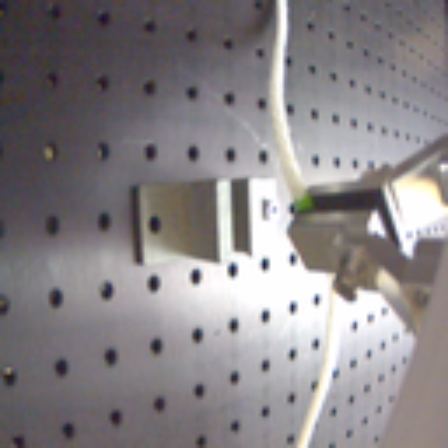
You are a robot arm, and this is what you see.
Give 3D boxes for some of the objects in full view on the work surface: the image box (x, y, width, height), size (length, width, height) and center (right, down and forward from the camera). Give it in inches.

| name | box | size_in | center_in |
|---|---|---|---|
| metal bracket | [136, 178, 140, 88] | [3.4, 1.2, 1.2] | [0.0, -0.1, 7.3] |

